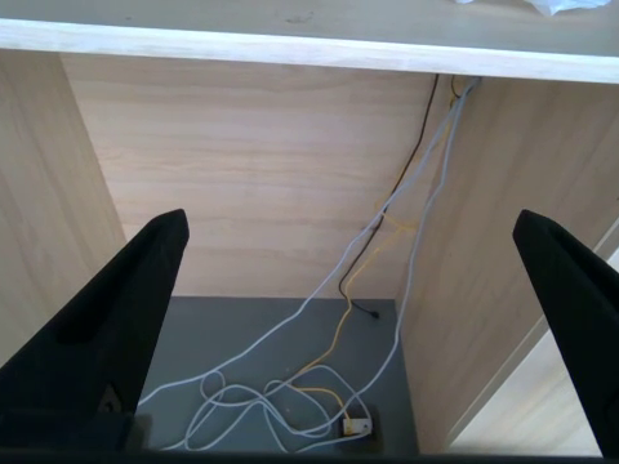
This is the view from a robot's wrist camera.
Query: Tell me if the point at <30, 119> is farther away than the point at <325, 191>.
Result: no
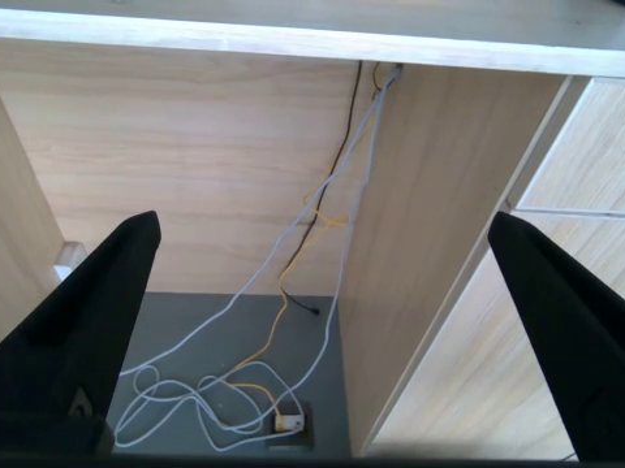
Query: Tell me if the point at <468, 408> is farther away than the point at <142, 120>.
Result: no
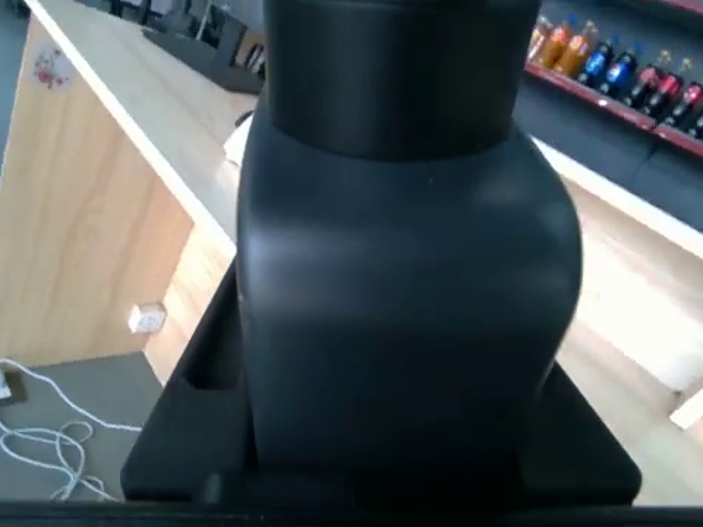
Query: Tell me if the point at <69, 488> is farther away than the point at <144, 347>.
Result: no
